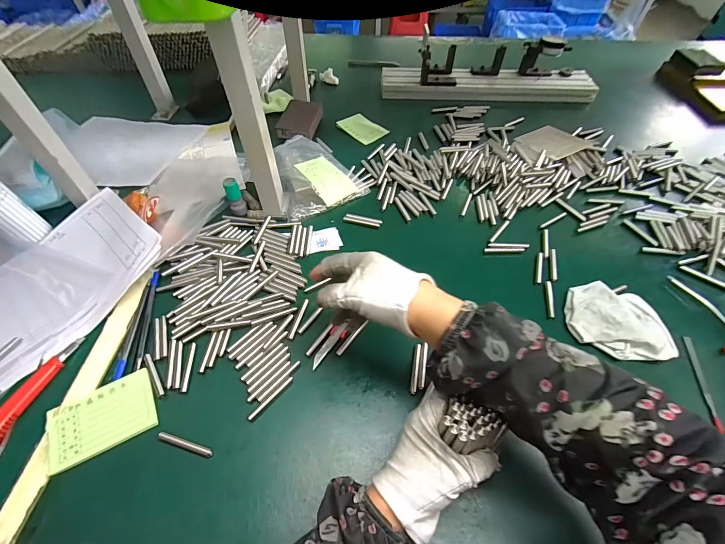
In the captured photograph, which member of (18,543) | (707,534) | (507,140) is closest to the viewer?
(707,534)

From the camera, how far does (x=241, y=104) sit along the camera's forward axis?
0.40m

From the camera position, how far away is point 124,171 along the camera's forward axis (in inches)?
24.71

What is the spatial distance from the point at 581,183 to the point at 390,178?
0.34 m

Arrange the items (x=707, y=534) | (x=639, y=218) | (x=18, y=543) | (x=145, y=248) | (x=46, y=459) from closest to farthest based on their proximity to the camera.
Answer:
(x=707, y=534) → (x=18, y=543) → (x=46, y=459) → (x=145, y=248) → (x=639, y=218)

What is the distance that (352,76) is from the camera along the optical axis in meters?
0.87

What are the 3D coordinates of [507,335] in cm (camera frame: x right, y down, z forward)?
(10.2, 4.5, 23.6)

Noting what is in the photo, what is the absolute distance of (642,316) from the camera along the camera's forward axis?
39.2 centimetres

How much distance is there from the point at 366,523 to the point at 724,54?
1544 millimetres

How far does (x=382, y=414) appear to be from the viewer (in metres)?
0.35

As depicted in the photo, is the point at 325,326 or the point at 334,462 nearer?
the point at 334,462

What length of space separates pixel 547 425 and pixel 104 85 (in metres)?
1.35

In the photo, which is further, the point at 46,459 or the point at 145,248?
the point at 145,248

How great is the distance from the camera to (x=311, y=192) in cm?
54.0

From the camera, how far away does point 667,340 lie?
15.06 inches

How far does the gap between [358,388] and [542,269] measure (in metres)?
0.30

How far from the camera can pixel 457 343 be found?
0.25m

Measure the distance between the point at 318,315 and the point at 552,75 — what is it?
843 millimetres

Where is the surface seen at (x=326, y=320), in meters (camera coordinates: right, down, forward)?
(-0.044, 0.059, 0.411)

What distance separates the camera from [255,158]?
0.45m

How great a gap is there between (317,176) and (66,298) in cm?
38.4

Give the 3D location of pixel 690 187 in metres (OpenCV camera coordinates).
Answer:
(0.571, -0.148, 0.583)

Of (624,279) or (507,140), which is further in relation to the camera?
(507,140)
